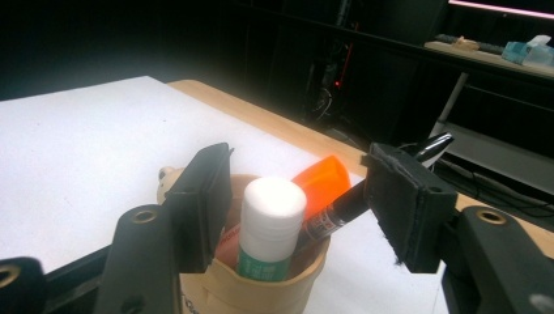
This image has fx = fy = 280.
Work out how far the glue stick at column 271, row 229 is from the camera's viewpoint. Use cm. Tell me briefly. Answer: The depth is 10.9 cm.
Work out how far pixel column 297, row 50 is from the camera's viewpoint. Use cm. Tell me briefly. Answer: The depth is 144.1 cm.
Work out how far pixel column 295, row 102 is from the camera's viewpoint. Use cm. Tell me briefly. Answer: The depth is 159.0 cm.
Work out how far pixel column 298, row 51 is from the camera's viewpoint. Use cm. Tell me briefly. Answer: The depth is 144.4 cm.
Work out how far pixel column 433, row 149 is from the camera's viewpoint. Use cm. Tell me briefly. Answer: The depth is 8.9 cm.
